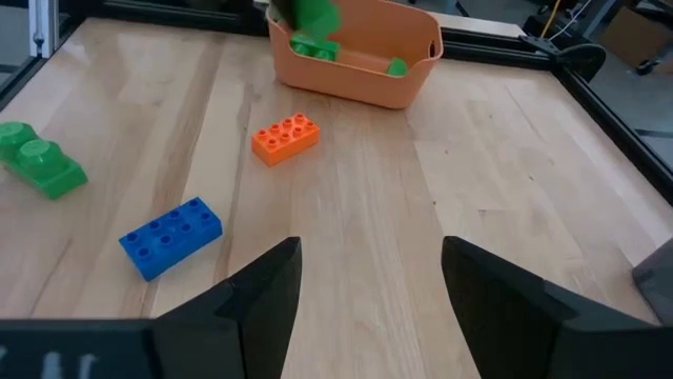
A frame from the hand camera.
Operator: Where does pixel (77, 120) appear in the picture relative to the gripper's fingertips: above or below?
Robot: In the picture, pixel (77, 120) is above the gripper's fingertips.
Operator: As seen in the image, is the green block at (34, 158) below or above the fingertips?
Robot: In the image, the green block at (34, 158) is above the fingertips.
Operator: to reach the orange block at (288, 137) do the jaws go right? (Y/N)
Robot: N.
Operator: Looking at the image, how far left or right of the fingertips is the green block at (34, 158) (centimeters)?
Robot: I'd say 23.9 centimeters left.
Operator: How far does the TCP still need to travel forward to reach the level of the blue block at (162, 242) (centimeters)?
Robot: Around 11.8 centimeters to go.
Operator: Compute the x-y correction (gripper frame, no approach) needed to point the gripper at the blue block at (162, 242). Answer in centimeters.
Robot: The gripper should go 13.7 centimeters left and 6.3 centimeters down.
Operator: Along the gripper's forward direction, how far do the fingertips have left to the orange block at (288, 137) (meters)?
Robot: Close to 0.233 meters.
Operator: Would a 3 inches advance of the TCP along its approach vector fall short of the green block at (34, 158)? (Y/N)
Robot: Y.
